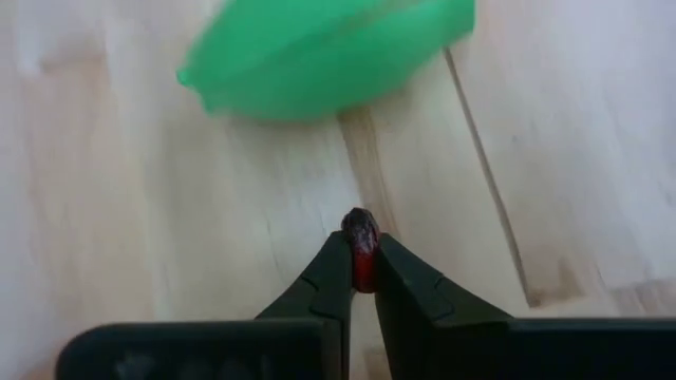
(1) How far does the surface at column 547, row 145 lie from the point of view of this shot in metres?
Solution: approx. 0.12 m
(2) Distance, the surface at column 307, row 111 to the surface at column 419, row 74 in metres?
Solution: approx. 0.05 m
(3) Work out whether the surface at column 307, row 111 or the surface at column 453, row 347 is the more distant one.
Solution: the surface at column 307, row 111
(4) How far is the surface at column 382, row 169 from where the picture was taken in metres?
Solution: approx. 0.12 m
